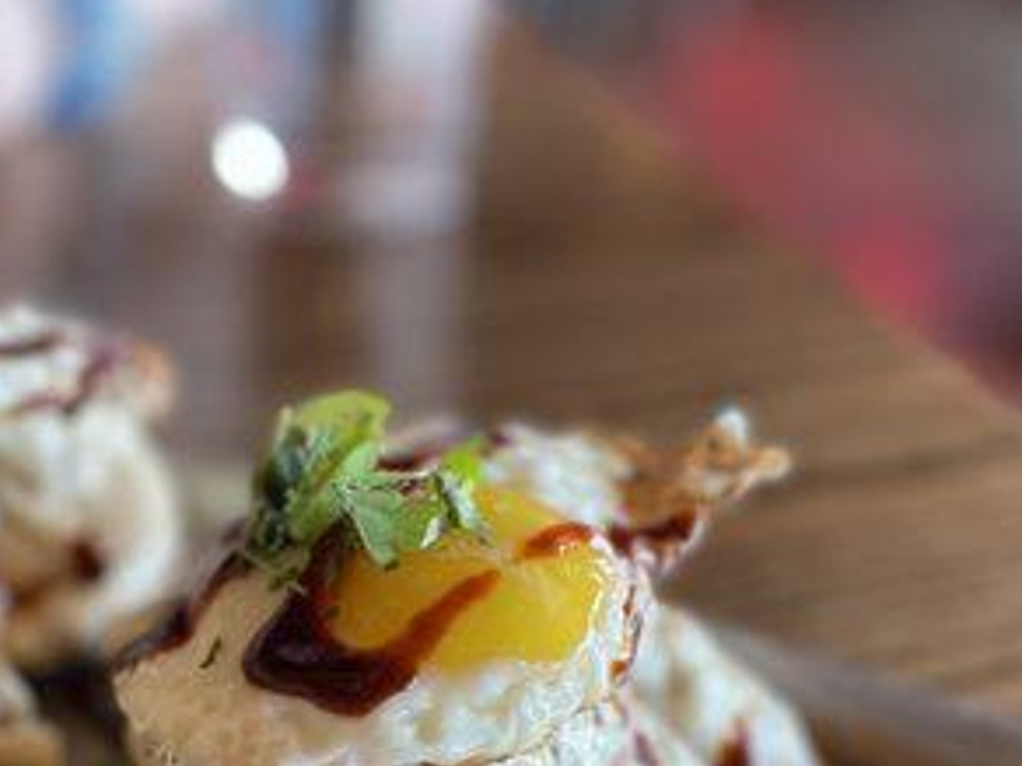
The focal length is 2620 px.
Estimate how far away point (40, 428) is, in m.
0.477
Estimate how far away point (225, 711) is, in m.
0.384
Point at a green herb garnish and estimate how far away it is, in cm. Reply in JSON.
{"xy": [351, 487], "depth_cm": 38.6}
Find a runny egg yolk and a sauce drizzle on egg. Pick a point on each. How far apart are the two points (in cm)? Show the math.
Runny egg yolk: at (502, 606), depth ≈ 37.8 cm
Sauce drizzle on egg: at (341, 666), depth ≈ 38.0 cm
Offset across the image ≈ 2.5 cm
Depth offset = 38.0 − 37.8 = 0.2 cm
Straight-line distance = √(offset across the image² + depth offset²) = √(2.5² + 0.2²) = 2.5 cm
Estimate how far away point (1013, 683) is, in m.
0.512
